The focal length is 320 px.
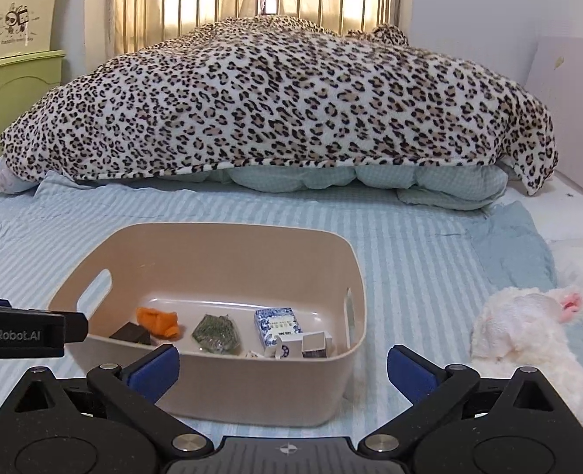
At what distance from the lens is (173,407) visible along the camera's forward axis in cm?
25.8

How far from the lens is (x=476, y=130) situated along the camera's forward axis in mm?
585

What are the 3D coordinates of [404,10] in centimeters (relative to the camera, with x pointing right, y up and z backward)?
(47.9, 99.4, -109.8)

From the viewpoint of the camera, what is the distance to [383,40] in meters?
1.110

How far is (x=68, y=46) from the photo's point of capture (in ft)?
3.605

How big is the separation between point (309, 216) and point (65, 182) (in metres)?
0.676

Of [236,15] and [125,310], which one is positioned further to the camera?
[236,15]

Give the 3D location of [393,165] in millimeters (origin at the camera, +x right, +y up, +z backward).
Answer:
(223, 161, -686)

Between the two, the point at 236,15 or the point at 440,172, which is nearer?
the point at 440,172

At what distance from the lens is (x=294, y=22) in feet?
4.349

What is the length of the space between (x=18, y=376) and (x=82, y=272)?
6.79 inches

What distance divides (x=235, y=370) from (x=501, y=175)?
75.9cm

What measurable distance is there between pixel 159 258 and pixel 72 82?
2.478 ft

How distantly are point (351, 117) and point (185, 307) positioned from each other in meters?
0.479

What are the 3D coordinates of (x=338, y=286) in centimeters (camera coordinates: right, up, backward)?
(5.6, -5.8, -37.9)

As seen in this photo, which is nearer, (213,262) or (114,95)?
(213,262)

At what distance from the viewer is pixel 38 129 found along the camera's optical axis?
691 millimetres

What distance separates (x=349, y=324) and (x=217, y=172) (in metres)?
0.509

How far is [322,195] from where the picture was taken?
2.493 ft

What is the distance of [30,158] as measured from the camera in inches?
27.56

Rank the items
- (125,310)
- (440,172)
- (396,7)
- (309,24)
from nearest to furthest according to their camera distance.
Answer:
(125,310), (440,172), (396,7), (309,24)

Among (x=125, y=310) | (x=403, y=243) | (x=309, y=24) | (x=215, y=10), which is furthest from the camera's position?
(x=215, y=10)

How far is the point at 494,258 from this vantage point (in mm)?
553
